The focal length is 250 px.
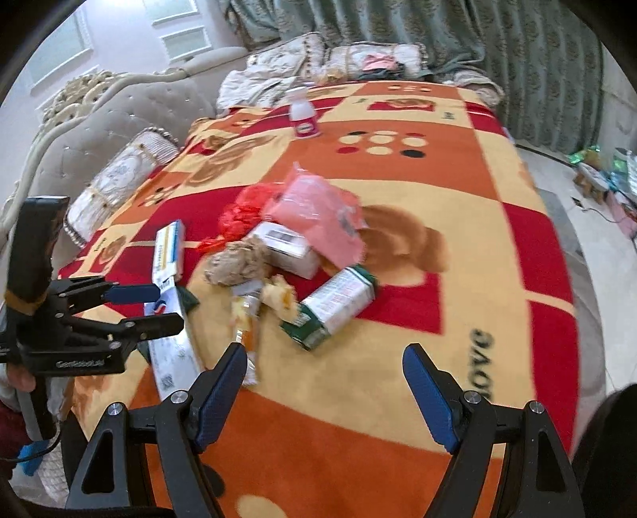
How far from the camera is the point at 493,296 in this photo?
166 millimetres

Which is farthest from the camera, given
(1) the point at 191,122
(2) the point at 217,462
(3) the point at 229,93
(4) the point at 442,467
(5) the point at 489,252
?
(3) the point at 229,93

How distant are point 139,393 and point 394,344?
25.0 centimetres

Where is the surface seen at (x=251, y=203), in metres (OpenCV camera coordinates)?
(-0.070, -0.082, 0.235)

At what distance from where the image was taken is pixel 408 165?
0.29 meters

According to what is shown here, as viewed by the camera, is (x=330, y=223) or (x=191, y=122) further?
(x=191, y=122)

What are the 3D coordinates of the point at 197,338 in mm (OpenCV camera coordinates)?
(-117, 52, 209)

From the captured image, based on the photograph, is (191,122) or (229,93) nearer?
(191,122)

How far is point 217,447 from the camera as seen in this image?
0.478ft

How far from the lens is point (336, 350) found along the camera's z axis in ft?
0.58

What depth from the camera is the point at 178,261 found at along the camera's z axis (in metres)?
0.26

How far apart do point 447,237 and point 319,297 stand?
0.450 ft

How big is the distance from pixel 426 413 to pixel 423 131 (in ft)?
1.47

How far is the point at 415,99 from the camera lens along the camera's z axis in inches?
19.36

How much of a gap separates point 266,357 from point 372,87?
2.939ft

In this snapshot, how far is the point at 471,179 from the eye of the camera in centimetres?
25.3

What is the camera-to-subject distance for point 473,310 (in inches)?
6.49

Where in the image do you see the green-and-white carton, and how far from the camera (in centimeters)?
(335, 307), 17.3 centimeters
